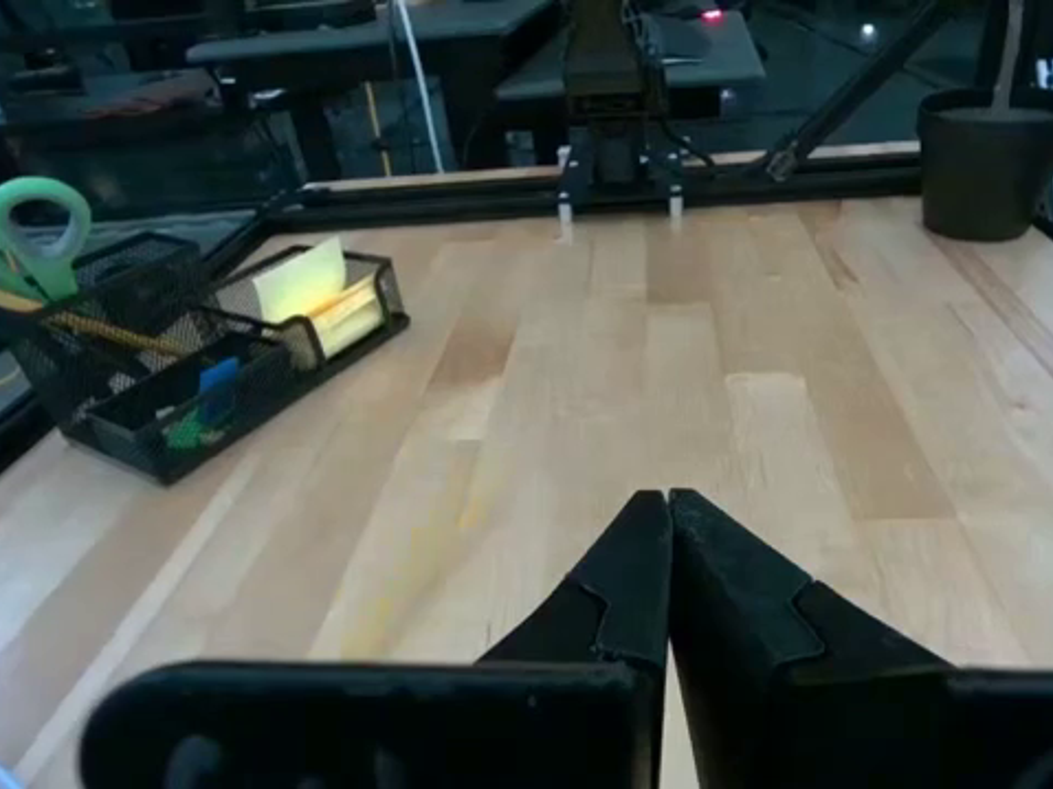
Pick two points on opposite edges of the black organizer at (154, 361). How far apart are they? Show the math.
Real span ≈ 13.5 cm
Opposite edges: (157, 235), (267, 418)
Span in the image = √((267 − 157)² + (418 − 235)²) = 214 px
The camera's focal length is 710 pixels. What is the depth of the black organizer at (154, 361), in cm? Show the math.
Depth = focal length × real span ÷ span in the image = 710 × 13.5 ÷ 214 = 44.8 cm
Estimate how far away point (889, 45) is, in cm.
60.6
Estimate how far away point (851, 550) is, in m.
0.314
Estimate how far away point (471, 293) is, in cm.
57.0
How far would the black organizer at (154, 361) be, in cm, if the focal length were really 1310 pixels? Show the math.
Depth = focal length × real span ÷ span in the image = 1310 × 13.5 ÷ 214 = 82.6 cm
